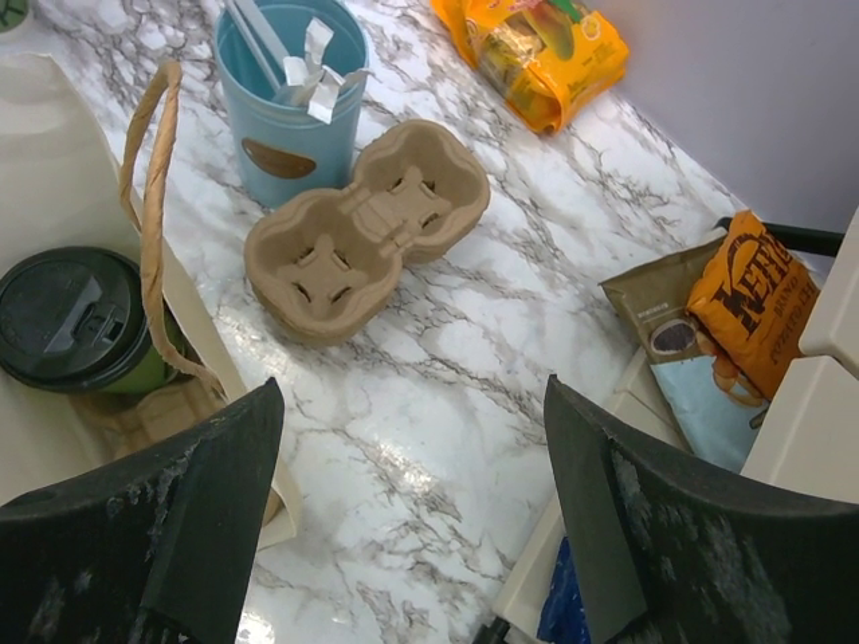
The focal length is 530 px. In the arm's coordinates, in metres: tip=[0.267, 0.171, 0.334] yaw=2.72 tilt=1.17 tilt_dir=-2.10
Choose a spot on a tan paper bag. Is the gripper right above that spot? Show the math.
Tan paper bag: pixel (61, 177)
Going straight down, the gripper lands at: (334, 452)
Gap right in the image: about -0.156 m
Gap up in the image: about 0.124 m
Image right, in the arm's axes = (cos(yaw), sin(yaw)) = (cos(2.72), sin(2.72)) = (-0.912, 0.409)
Image up, in the arm's axes = (-sin(yaw), cos(yaw)) = (-0.409, -0.912)
Move = gap right * image right + gap up * image up = -0.156 * (-0.912, 0.409) + 0.124 * (-0.409, -0.912) = (0.092, -0.177) m
New position = tip + move = (0.267, 0.171) + (0.092, -0.177) = (0.359, -0.006) m
Length of the move = sqrt(0.092^2 + (-0.177)^2) = 0.199 m
Lined up (within 0.02 m)? 0.199 >= 0.02, so no
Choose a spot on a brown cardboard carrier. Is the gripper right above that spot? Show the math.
Brown cardboard carrier: pixel (326, 258)
Going straight down, the gripper lands at: (334, 452)
Gap right in the image: about -0.017 m
Gap up in the image: about 0.157 m
Image right, in the arm's axes = (cos(yaw), sin(yaw)) = (cos(2.72), sin(2.72)) = (-0.912, 0.409)
Image up, in the arm's axes = (-sin(yaw), cos(yaw)) = (-0.409, -0.912)
Move = gap right * image right + gap up * image up = -0.017 * (-0.912, 0.409) + 0.157 * (-0.409, -0.912) = (-0.049, -0.150) m
New position = tip + move = (0.267, 0.171) + (-0.049, -0.150) = (0.218, 0.021) m
Length of the move = sqrt((-0.049)^2 + (-0.150)^2) = 0.158 m
Lined up (within 0.02 m)? 0.158 >= 0.02, so no
